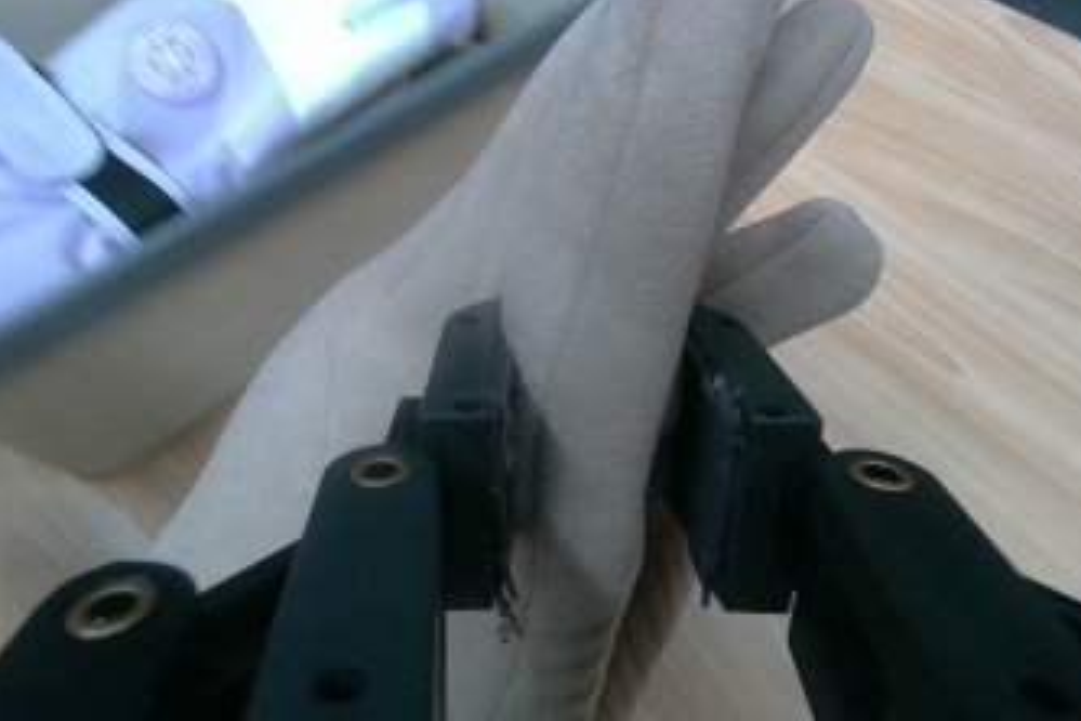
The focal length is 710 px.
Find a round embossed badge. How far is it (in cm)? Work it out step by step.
Location: (173, 56)
Edges: (128, 63), (219, 63)
Size in the image = 219 - 128 = 91 px
Real size ~ 2.9 cm
Depth = focal length * real size / size in the image = 710 * 2.9 / 91 = 22.6 cm
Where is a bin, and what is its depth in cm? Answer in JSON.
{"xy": [76, 384], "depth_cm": 19.8}
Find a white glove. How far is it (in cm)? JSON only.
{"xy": [277, 27], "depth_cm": 25.2}
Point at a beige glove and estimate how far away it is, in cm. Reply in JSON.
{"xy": [689, 82], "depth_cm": 8.1}
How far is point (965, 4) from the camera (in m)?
0.342
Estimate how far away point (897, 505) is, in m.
0.064
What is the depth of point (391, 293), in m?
0.123
